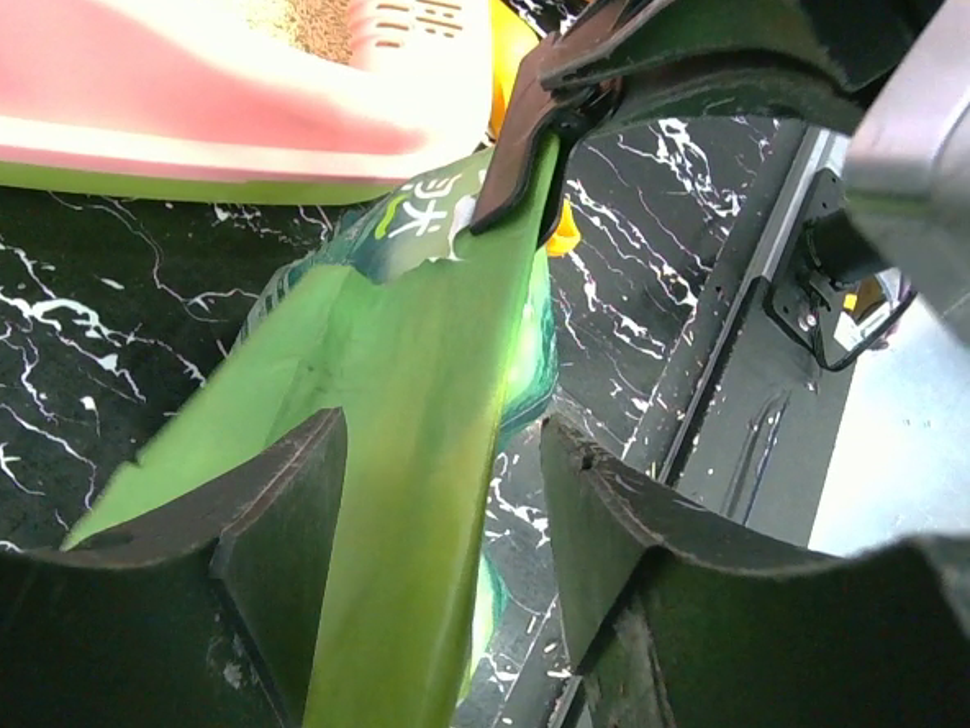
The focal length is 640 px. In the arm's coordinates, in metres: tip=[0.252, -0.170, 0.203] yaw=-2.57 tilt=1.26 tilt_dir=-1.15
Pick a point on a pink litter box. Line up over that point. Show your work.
Pink litter box: at (76, 76)
Spot straight below the gripper: (439, 426)
Offset right in the image ~ -0.107 m
Offset up in the image ~ 0.132 m
Image right, in the arm's axes = (cos(yaw), sin(yaw)) = (cos(-2.57), sin(-2.57)) = (-0.841, -0.541)
Image up, in the arm's axes = (-sin(yaw), cos(yaw)) = (0.541, -0.841)
Move = offset right * image right + offset up * image up = -0.107 * (-0.841, -0.541) + 0.132 * (0.541, -0.841) = (0.161, -0.053) m
New position = tip + move = (0.252, -0.170) + (0.161, -0.053) = (0.413, -0.223) m
Distance to move = sqrt(0.161**2 + (-0.053)**2) = 0.169 m
Lined up to begin with (within 0.02 m)? 0.169 >= 0.02, so no
